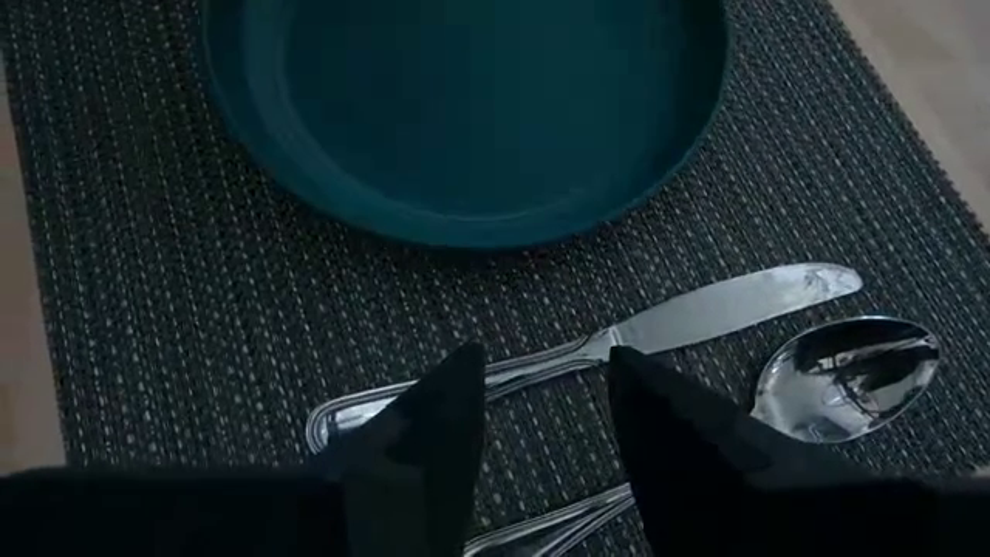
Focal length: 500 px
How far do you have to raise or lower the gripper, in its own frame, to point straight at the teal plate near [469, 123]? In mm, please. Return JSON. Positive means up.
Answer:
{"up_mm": 44}
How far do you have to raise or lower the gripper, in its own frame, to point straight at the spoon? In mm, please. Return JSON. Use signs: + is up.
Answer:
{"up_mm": -36}
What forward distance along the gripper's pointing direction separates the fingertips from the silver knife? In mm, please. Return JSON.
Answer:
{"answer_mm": 88}
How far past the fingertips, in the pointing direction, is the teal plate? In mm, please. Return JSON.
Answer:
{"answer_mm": 125}
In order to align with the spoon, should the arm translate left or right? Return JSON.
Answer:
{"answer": "right"}
